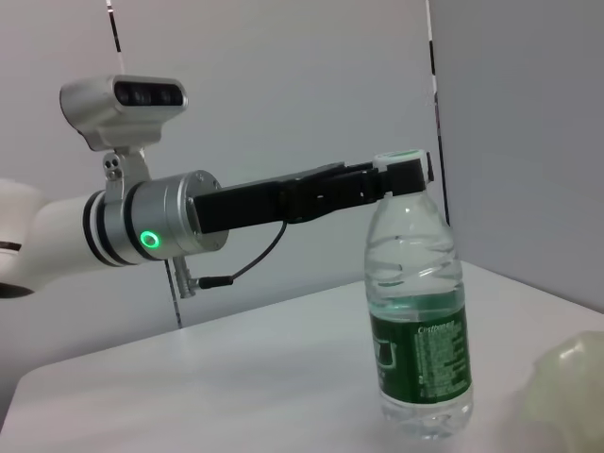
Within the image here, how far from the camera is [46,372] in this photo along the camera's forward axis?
679mm

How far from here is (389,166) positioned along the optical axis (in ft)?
1.153

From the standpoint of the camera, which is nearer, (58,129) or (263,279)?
(58,129)

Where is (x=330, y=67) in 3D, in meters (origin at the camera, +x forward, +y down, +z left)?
(0.756, -0.212, -0.029)

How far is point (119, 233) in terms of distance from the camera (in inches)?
14.97

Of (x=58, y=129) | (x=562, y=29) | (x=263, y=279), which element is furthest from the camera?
(x=263, y=279)

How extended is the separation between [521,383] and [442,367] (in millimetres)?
181

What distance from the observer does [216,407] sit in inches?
21.24

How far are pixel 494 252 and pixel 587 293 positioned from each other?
0.156 meters

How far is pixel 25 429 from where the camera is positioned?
552 mm

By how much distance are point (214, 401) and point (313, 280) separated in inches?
11.69

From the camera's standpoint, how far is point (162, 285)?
757mm

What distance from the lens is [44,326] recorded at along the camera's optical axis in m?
0.716

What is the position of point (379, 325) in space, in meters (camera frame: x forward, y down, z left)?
(0.367, 0.062, -0.046)

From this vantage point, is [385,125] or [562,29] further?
[385,125]

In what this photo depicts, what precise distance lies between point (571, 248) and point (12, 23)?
0.667 metres

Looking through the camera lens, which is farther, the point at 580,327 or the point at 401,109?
the point at 401,109

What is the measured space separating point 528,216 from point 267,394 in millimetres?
375

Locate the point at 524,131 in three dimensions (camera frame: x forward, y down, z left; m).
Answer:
(0.662, -0.111, -0.248)

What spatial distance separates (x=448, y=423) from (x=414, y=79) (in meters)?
0.539

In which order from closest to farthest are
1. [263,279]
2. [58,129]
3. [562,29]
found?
[562,29] < [58,129] < [263,279]

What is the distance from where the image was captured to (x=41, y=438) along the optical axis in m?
0.531

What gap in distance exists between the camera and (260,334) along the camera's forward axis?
2.276ft
